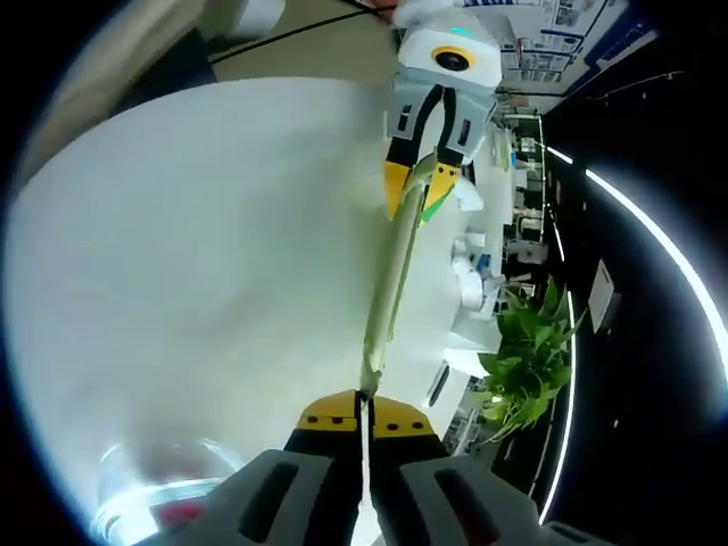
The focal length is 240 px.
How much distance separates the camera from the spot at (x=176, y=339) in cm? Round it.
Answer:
10 centimeters
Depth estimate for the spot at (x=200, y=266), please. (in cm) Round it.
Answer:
11 centimeters
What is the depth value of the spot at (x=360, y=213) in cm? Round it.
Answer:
22 centimeters
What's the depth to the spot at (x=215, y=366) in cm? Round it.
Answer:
12 centimeters
